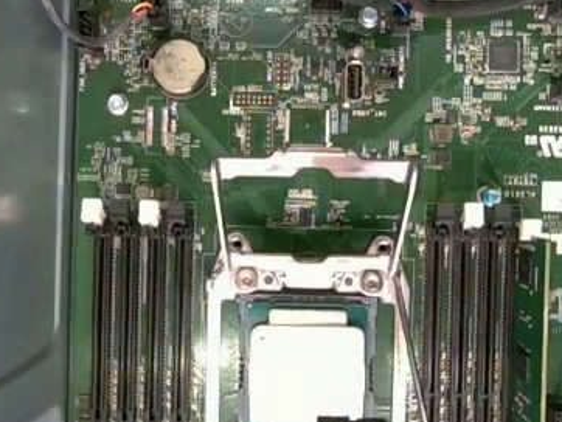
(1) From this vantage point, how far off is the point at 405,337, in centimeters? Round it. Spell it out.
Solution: twenty-three centimetres
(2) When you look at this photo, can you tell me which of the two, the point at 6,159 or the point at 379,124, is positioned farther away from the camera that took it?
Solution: the point at 379,124
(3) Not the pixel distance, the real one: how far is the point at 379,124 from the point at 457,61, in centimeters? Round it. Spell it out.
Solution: four centimetres
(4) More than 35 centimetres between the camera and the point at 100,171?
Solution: nope
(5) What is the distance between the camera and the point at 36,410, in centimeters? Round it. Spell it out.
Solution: twenty-two centimetres
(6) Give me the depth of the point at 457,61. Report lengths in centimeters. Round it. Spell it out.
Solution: twenty-three centimetres
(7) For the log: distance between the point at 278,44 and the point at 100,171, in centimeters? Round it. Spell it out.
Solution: eight centimetres
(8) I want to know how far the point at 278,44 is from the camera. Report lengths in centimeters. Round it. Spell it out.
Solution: twenty-three centimetres
